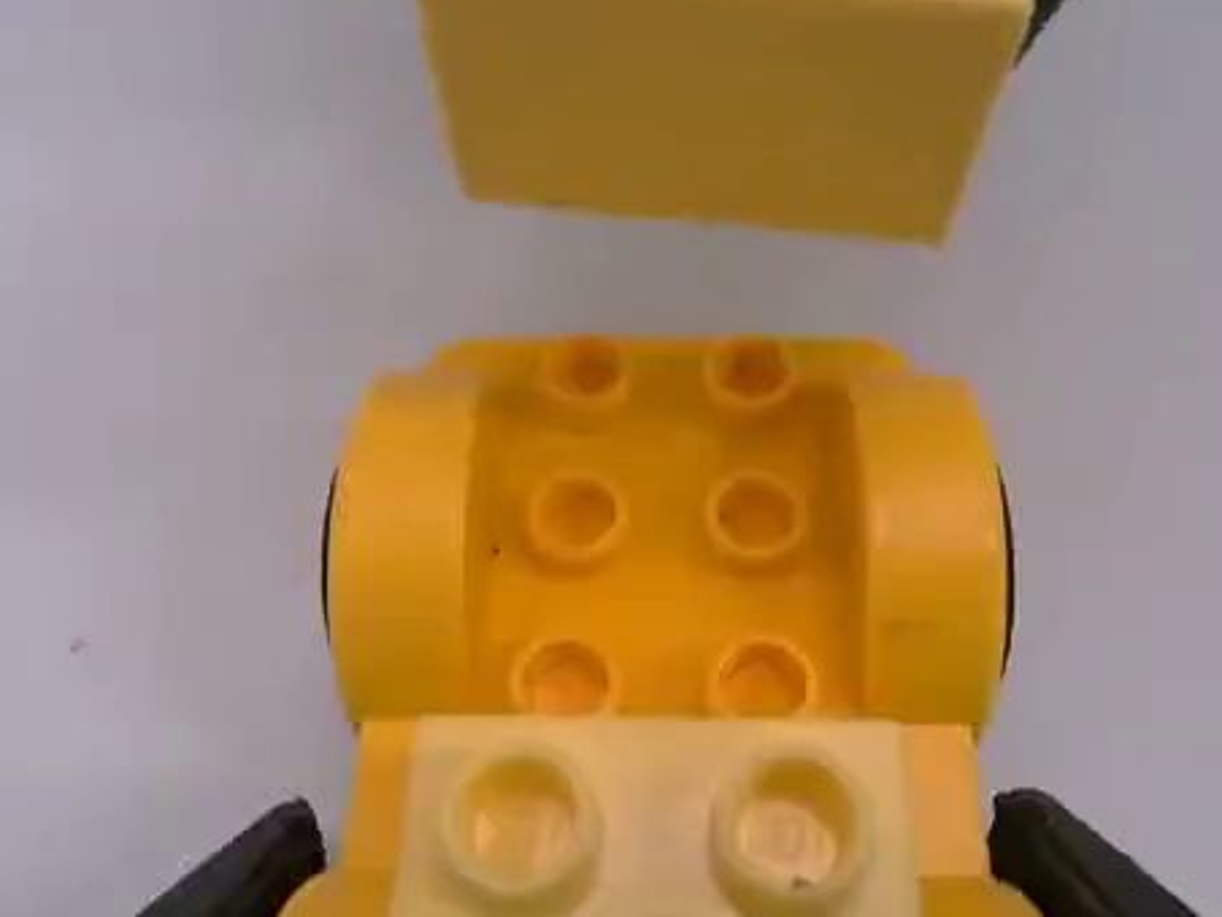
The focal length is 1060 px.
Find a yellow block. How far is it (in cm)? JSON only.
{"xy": [755, 17], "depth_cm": 5.5}
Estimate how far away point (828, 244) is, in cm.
14.7
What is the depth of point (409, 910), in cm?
6.2
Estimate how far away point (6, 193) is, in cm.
15.4
